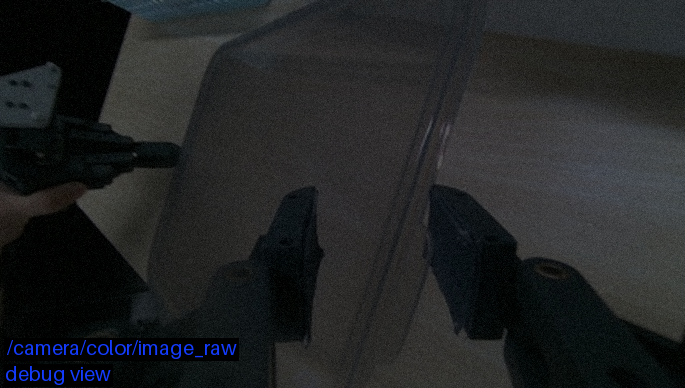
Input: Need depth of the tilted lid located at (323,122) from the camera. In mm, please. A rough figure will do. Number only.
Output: 254
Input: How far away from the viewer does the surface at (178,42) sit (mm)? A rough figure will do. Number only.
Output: 426
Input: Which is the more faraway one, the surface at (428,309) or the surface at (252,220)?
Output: surface at (252,220)
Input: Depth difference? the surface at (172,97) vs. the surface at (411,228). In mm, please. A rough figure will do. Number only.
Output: 216
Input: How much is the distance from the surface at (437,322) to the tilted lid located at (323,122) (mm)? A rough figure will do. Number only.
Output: 152
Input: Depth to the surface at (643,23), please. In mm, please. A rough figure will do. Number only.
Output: 145
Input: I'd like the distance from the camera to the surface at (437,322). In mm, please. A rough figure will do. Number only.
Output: 182
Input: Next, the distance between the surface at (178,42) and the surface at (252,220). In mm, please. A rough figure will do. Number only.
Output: 279
